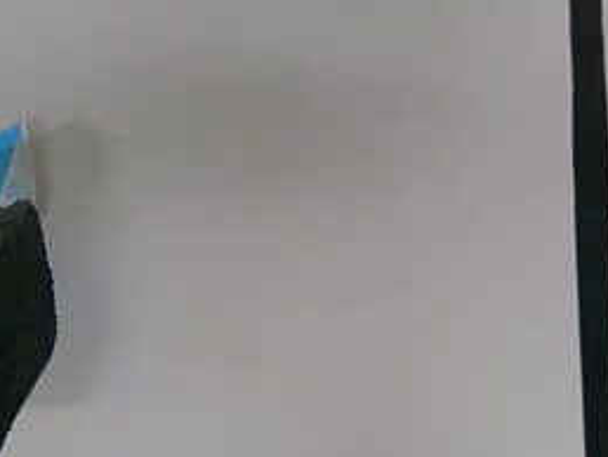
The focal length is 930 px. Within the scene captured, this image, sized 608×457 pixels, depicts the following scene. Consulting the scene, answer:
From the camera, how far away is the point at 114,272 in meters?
0.464

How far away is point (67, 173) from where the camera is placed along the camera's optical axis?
0.485 metres

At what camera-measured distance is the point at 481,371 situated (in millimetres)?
435

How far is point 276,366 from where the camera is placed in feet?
1.449

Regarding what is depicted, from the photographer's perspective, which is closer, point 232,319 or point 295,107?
point 232,319

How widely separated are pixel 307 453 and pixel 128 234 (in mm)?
139

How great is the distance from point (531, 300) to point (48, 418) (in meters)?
0.229

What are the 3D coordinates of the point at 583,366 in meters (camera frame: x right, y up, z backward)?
(0.133, -0.066, -0.432)

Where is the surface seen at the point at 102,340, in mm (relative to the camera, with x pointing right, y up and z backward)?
(-92, -51, -452)

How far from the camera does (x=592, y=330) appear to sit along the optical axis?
1.436ft

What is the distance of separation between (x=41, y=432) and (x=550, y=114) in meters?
0.293

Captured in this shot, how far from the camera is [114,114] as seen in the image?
49.6 centimetres

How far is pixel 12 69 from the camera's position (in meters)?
0.509

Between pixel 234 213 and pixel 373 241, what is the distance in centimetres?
7.1

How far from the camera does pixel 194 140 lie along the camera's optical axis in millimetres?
488

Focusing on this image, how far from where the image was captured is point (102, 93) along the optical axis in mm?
501

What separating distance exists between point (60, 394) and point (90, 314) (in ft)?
0.127

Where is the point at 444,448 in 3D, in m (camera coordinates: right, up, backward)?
(0.064, -0.100, -0.423)

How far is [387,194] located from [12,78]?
20.8 centimetres
